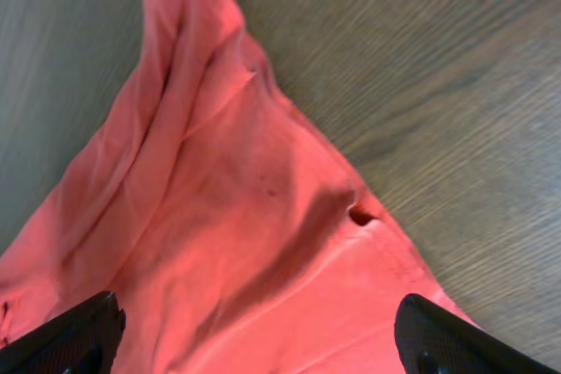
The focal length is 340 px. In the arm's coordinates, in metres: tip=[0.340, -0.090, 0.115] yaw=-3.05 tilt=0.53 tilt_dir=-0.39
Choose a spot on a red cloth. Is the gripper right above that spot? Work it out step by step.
Red cloth: pixel (210, 214)
Spot straight below the gripper: (345, 219)
Offset right in the picture ≈ -0.106 m
Offset up in the picture ≈ -0.017 m
Picture right, in the arm's axes = (cos(yaw), sin(yaw)) = (cos(-3.05), sin(-3.05)) = (-0.996, -0.091)
Picture up, in the arm's axes = (-sin(yaw), cos(yaw)) = (0.091, -0.996)
Move = offset right × picture right + offset up × picture up = -0.106 × (-0.996, -0.091) + (-0.017) × (0.091, -0.996) = (0.104, 0.027) m
New position = tip + move = (0.340, -0.090) + (0.104, 0.027) = (0.444, -0.063) m
Distance to move = √(0.104² + 0.027²) = 0.107 m
Lined up (within 0.02 m)? 0.107 ≥ 0.02, so no
